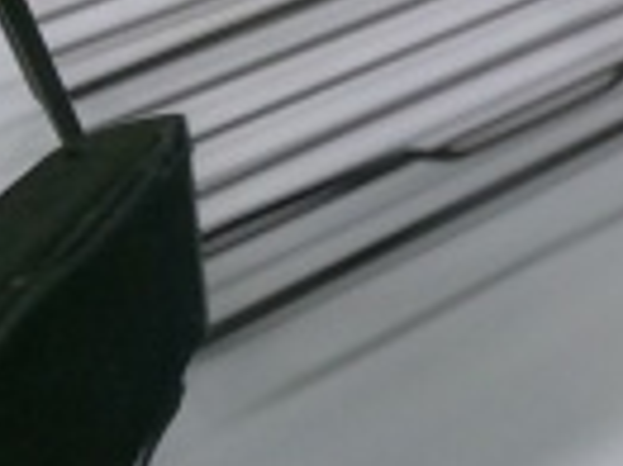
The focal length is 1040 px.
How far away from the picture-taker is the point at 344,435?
0.260 meters

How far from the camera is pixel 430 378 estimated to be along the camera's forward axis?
266mm

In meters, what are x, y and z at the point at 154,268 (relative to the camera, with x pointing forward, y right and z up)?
(0.088, -0.012, -0.003)

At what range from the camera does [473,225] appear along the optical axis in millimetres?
293

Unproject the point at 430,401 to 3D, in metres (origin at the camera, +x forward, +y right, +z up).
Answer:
(0.262, 0.030, -0.042)

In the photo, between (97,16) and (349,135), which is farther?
(97,16)

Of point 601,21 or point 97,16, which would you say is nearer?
point 601,21

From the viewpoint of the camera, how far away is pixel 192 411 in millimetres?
270

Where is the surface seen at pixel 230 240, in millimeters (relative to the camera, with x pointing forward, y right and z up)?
(300, -21, -1)

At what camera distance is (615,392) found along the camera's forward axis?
256 millimetres

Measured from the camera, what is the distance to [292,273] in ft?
0.953

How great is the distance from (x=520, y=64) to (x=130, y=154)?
260mm

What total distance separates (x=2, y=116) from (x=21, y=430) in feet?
0.927

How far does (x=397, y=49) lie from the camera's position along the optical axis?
13.44 inches

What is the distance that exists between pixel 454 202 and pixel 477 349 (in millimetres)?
49

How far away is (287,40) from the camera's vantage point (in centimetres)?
34.9

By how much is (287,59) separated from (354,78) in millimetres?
24

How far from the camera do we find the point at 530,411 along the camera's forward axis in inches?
10.09

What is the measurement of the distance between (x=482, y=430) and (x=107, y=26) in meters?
0.193

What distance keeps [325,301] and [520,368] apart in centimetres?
5.5
